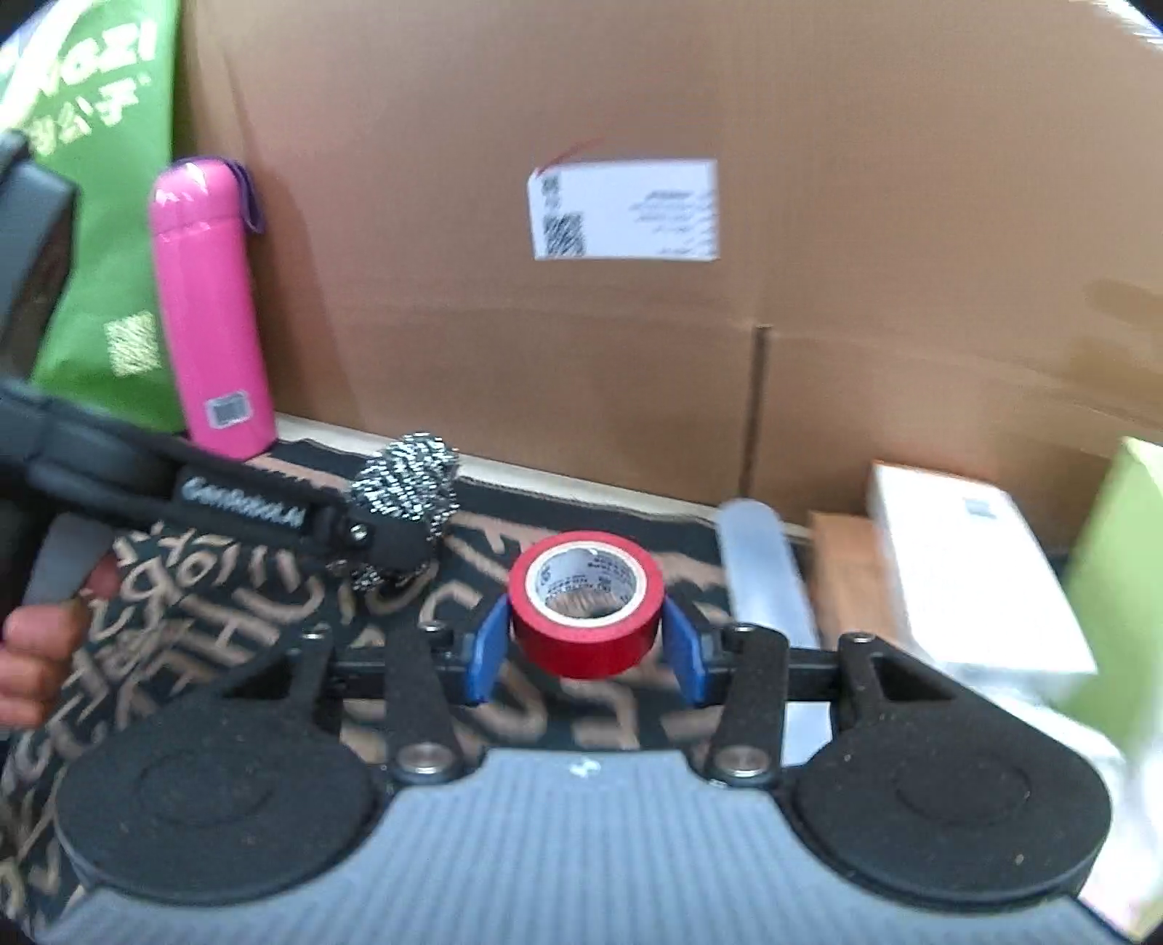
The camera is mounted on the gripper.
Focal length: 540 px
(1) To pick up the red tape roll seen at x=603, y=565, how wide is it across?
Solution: roughly 3.4cm
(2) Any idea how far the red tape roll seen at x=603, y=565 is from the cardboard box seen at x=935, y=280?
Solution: roughly 16.8cm
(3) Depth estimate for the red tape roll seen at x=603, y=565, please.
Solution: roughly 13.4cm
